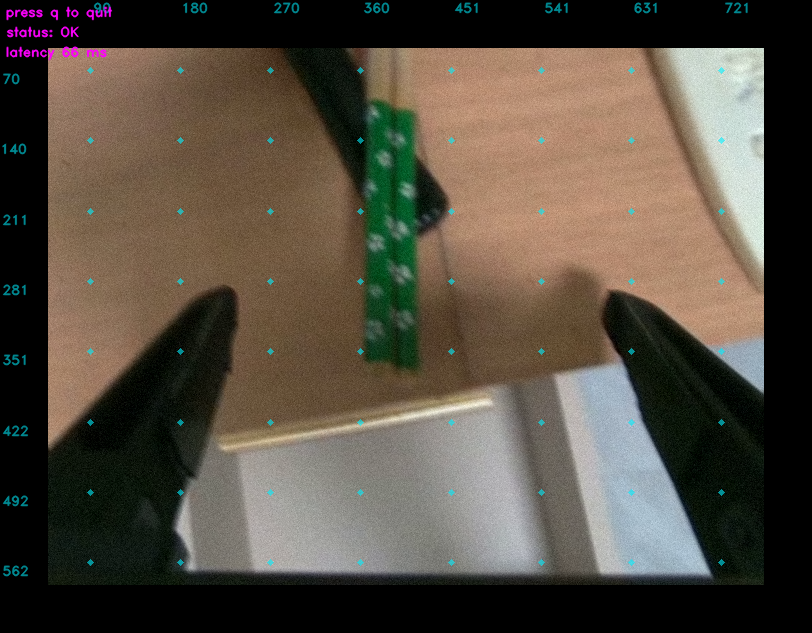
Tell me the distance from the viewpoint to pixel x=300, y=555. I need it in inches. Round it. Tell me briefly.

Around 20 inches.

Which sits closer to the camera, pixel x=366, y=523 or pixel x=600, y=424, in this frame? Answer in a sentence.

That's pixel x=366, y=523.

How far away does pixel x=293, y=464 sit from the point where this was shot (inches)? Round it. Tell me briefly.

Depth: 21 inches.

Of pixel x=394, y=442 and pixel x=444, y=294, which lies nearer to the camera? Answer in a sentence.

That would be pixel x=444, y=294.

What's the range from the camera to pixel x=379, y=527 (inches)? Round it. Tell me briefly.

Maybe 20 inches.

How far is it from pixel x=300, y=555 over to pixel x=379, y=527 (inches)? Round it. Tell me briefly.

Approximately 3 inches.

